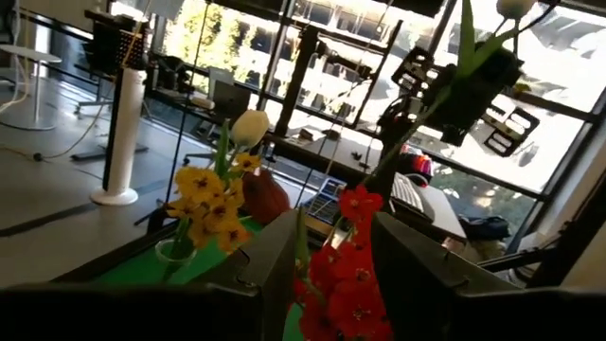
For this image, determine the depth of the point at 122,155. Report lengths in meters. It's about 2.21 meters away.
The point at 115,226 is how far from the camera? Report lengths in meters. 2.03 meters.
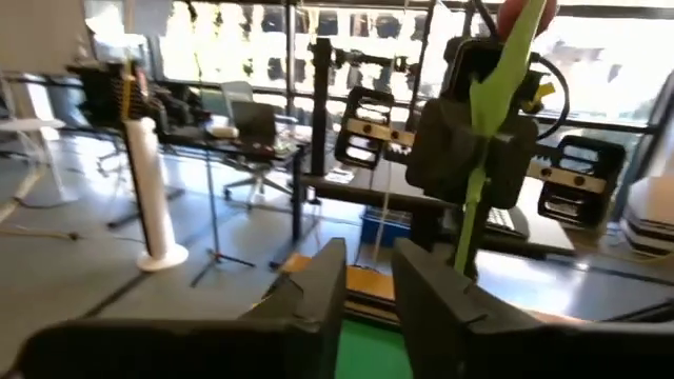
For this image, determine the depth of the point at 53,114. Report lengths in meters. It's about 3.84 meters away.
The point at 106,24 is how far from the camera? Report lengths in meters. 3.27 meters.
